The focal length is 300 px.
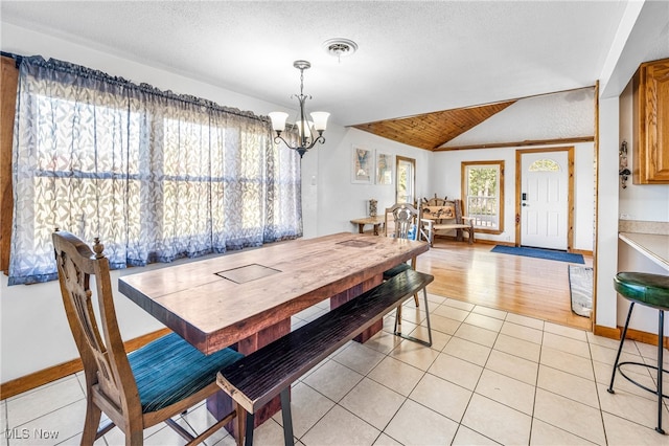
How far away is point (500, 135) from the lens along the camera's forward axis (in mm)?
6496

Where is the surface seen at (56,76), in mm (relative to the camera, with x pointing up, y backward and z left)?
(953, -1973, 1814)

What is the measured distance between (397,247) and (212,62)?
2077 mm

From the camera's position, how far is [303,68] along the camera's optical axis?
2459mm

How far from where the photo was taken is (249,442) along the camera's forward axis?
4.32 feet

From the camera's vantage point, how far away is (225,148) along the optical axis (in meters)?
2.91

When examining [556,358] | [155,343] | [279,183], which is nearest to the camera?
[155,343]

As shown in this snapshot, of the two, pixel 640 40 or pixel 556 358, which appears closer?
pixel 640 40

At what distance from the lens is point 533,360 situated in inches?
88.7

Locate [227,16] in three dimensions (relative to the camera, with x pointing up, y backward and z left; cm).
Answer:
(121, -178, 63)

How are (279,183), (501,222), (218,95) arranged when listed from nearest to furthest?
(218,95) → (279,183) → (501,222)

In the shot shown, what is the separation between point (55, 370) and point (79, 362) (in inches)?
5.3

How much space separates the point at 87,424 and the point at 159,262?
4.37 feet

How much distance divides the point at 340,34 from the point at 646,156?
7.90 ft

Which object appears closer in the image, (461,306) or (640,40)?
(640,40)

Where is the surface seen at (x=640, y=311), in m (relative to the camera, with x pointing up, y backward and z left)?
(-0.73, -2.49, -2.52)

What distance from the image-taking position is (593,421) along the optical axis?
1659 mm

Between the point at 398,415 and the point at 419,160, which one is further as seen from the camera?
the point at 419,160

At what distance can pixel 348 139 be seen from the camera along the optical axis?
468 centimetres

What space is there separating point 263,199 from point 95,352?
2.22m

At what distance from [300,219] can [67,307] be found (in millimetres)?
2548

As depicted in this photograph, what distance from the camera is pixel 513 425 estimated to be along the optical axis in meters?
1.64

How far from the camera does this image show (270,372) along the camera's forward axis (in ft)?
4.14
